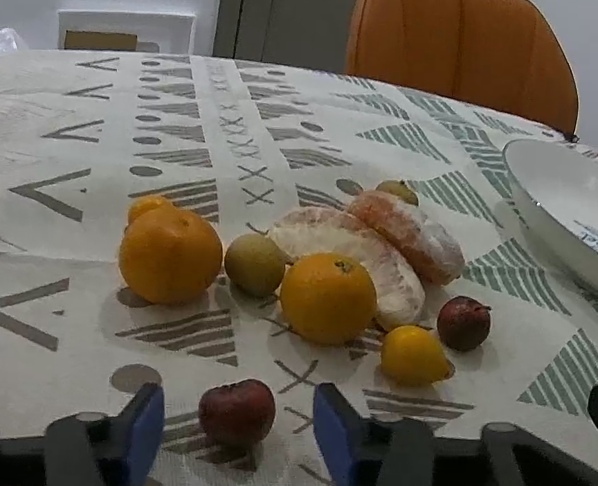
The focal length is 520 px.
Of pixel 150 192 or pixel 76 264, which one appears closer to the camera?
pixel 76 264

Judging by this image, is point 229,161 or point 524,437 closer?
point 524,437

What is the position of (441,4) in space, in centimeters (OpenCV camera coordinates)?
(23.9, -38.6, 75.2)

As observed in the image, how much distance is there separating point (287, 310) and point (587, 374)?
0.156 metres

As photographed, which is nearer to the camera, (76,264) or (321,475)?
(321,475)

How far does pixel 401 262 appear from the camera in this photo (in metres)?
0.240

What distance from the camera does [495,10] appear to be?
2.571 feet

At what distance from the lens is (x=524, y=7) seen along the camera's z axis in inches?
31.30

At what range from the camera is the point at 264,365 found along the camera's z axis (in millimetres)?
190

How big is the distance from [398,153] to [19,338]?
292 mm

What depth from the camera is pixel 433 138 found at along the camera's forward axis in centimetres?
42.6

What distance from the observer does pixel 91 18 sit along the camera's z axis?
55.68 inches

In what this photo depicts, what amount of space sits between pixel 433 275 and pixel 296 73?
1.076ft

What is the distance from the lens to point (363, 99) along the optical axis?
466 millimetres

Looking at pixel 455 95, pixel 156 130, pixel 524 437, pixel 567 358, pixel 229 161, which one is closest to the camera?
pixel 524 437

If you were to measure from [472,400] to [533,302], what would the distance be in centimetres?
9.4

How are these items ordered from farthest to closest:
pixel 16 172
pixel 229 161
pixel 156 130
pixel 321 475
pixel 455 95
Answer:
pixel 455 95 → pixel 156 130 → pixel 229 161 → pixel 16 172 → pixel 321 475

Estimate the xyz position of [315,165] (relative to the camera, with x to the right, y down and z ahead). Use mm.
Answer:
(11, -48, 316)

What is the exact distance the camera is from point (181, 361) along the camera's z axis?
0.183m

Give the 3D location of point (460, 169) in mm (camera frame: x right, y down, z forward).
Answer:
(125, -57, 382)

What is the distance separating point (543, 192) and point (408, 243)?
0.196 m

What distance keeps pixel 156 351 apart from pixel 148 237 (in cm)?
4.3

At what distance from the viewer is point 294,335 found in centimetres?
20.7
